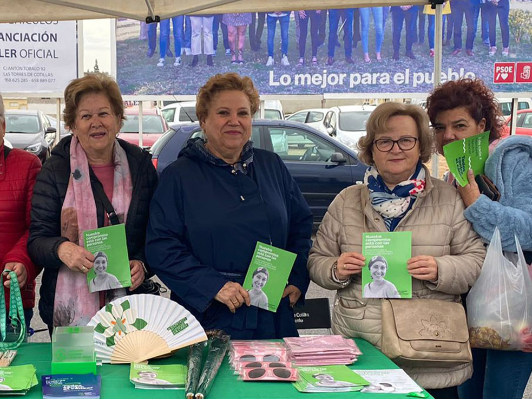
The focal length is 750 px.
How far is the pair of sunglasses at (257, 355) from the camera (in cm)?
268.4
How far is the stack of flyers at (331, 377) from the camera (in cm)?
233.6
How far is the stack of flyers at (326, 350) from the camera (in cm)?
261.7
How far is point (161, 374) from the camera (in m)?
2.383
